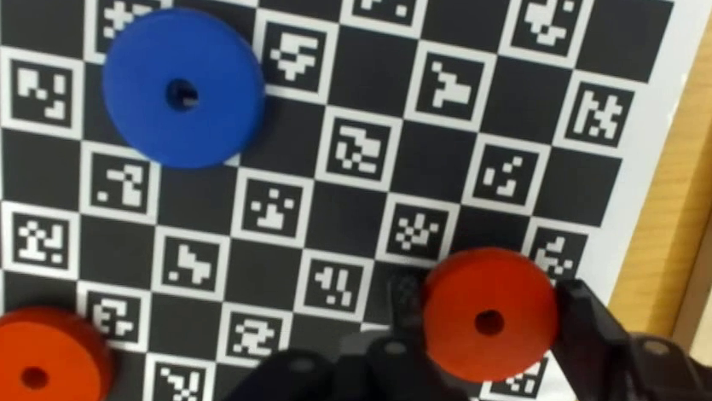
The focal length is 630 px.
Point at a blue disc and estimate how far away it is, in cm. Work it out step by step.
Location: (185, 94)
Edge pixels: (102, 88), (263, 88)
Size in pixels = 263 - 102 = 161 px
Actual size ~ 3.7 cm
Depth = focal length * actual size / size in pixels = 630 * 3.7 / 161 = 14.5 cm
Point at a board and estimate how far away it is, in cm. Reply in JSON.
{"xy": [472, 47], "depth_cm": 15.5}
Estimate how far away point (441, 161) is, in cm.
16.5
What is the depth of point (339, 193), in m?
0.17
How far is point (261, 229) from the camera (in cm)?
17.0
